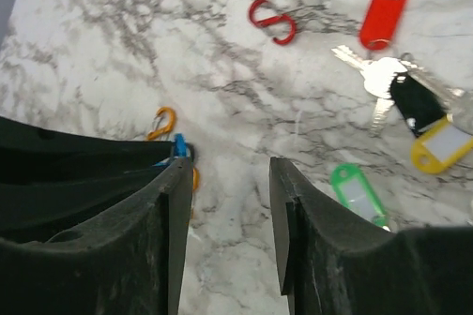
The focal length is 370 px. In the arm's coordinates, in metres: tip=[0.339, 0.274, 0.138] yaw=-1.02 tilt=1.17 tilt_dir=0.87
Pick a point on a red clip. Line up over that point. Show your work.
Red clip: at (261, 23)
Going straight down, the gripper lands at: (343, 172)
Offset right in the image ≈ -0.058 m
Offset up in the image ≈ 0.119 m
Image right, in the arm's axes = (cos(yaw), sin(yaw)) = (cos(-1.02), sin(-1.02)) = (0.523, -0.852)
Image up, in the arm's axes = (-sin(yaw), cos(yaw)) = (0.852, 0.523)
Move = offset right * image right + offset up * image up = -0.058 * (0.523, -0.852) + 0.119 * (0.852, 0.523) = (0.071, 0.112) m
Target = tip + move = (0.339, 0.274) + (0.071, 0.112) = (0.410, 0.386) m
Distance to move = sqrt(0.071^2 + 0.112^2) = 0.133 m
Lined up before the move (within 0.02 m)? 0.133 >= 0.02, so no
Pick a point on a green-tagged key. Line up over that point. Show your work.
Green-tagged key: at (355, 192)
Going straight down, the gripper lands at: (343, 172)
Offset right in the image ≈ 0.007 m
Offset up in the image ≈ -0.014 m
Image right, in the arm's axes = (cos(yaw), sin(yaw)) = (cos(-1.02), sin(-1.02)) = (0.523, -0.852)
Image up, in the arm's axes = (-sin(yaw), cos(yaw)) = (0.852, 0.523)
Move = offset right * image right + offset up * image up = 0.007 * (0.523, -0.852) + (-0.014) * (0.852, 0.523) = (-0.008, -0.013) m
Target = tip + move = (0.339, 0.274) + (-0.008, -0.013) = (0.331, 0.261) m
Distance to move = sqrt((-0.008)^2 + (-0.013)^2) = 0.015 m
Lined up before the move (within 0.02 m)? 0.015 < 0.02, so yes
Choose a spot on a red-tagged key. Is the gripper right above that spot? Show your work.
Red-tagged key: at (387, 7)
Going straight down, the gripper lands at: (343, 172)
Offset right in the image ≈ 0.038 m
Offset up in the image ≈ 0.104 m
Image right, in the arm's axes = (cos(yaw), sin(yaw)) = (cos(-1.02), sin(-1.02)) = (0.523, -0.852)
Image up, in the arm's axes = (-sin(yaw), cos(yaw)) = (0.852, 0.523)
Move = offset right * image right + offset up * image up = 0.038 * (0.523, -0.852) + 0.104 * (0.852, 0.523) = (0.108, 0.022) m
Target = tip + move = (0.339, 0.274) + (0.108, 0.022) = (0.447, 0.296) m
Distance to move = sqrt(0.108^2 + 0.022^2) = 0.110 m
Lined up (within 0.02 m)? 0.110 >= 0.02, so no
